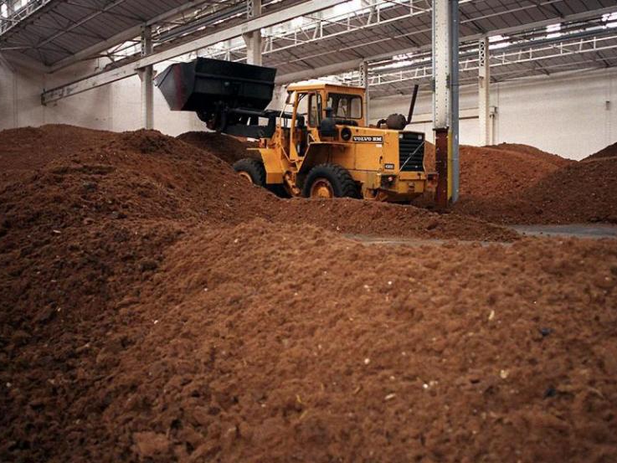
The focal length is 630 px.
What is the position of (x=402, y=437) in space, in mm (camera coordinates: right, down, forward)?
(418, 918, 2823)

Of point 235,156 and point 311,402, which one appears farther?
point 235,156

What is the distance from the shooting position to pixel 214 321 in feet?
13.0

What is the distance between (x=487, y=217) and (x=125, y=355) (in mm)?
9145

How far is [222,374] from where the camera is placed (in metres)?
3.55

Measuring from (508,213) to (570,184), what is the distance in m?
1.66

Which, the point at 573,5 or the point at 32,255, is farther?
the point at 573,5

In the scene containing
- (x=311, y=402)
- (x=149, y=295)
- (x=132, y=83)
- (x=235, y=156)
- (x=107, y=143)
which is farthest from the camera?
(x=132, y=83)

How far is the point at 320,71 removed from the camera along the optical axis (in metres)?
26.4

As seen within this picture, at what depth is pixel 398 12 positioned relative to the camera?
19.6 metres

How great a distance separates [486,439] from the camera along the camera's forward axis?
2.70 metres

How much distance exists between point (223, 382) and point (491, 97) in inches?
1098

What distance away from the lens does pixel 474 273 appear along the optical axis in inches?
147

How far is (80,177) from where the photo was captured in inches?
249

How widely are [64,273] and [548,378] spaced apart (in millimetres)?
3351

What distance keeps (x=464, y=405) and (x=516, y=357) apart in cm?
40

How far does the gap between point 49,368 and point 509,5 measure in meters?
17.3

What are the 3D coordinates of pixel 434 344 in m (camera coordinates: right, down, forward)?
(0.63, 0.57, 3.18)

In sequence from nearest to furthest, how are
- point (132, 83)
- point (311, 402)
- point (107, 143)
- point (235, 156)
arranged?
point (311, 402) → point (107, 143) → point (235, 156) → point (132, 83)

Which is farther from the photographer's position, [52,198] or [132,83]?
[132,83]

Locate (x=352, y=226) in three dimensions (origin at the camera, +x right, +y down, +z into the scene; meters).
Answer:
(0.63, -0.07, 9.20)

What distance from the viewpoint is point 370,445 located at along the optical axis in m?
2.85

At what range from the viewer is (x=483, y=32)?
19719mm
